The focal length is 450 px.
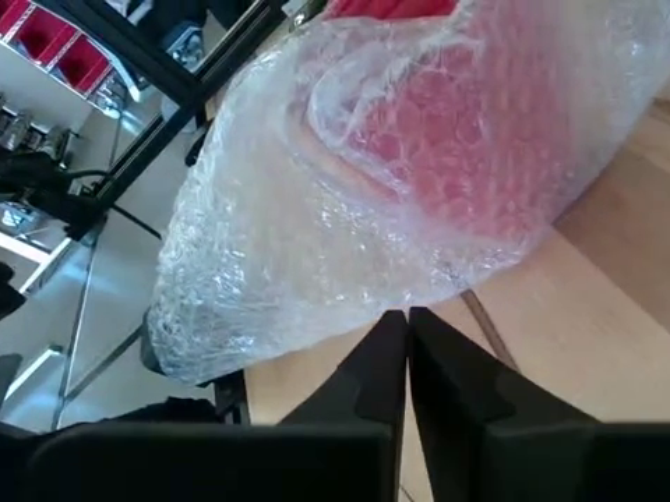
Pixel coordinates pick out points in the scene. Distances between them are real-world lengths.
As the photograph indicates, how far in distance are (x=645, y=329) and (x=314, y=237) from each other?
4.51 inches

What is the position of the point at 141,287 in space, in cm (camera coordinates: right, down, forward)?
(-83.9, 16.2, 203.9)

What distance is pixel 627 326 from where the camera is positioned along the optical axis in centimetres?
14.4

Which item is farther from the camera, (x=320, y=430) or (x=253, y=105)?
(x=253, y=105)

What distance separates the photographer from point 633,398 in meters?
0.133

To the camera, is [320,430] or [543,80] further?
[543,80]

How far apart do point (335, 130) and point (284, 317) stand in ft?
0.297

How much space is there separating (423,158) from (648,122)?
0.385 feet

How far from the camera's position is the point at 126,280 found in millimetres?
2195

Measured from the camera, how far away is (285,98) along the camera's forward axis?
0.130 metres

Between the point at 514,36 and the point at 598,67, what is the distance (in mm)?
51

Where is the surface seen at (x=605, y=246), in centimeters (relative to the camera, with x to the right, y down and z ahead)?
(10.2, -0.2, 16.2)

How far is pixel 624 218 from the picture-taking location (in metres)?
0.162

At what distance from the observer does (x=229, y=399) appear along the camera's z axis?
0.261 m

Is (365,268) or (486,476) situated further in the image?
(365,268)

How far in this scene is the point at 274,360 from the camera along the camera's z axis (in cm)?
24.9

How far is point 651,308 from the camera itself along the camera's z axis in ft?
0.463

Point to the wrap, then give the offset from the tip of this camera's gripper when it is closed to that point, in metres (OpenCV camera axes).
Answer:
(385, 181), offset (-0.005, -0.038, 0.019)
